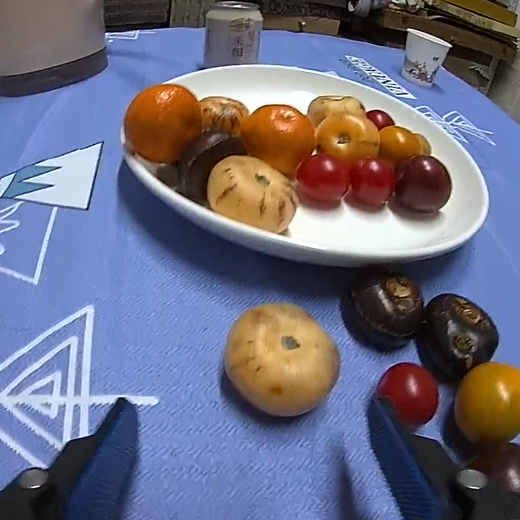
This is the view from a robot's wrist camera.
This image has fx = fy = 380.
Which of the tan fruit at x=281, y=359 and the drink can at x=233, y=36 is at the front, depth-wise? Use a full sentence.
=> Of the tan fruit at x=281, y=359 and the drink can at x=233, y=36, the shallower in depth is the tan fruit.
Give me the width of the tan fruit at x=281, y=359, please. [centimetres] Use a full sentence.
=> The true width of the tan fruit at x=281, y=359 is 4.4 centimetres.
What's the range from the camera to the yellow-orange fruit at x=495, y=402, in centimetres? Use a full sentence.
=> The z-distance from the camera to the yellow-orange fruit at x=495, y=402 is 12.4 centimetres.
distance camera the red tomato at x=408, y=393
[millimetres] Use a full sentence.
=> The red tomato at x=408, y=393 has a depth from the camera of 135 millimetres.
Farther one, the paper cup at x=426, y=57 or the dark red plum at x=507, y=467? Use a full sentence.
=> Of the paper cup at x=426, y=57 and the dark red plum at x=507, y=467, the more remote from the camera is the paper cup.
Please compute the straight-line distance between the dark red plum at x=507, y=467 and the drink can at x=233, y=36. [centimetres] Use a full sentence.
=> Measured in 3D, the distance from the dark red plum at x=507, y=467 to the drink can at x=233, y=36 is 43.6 centimetres.
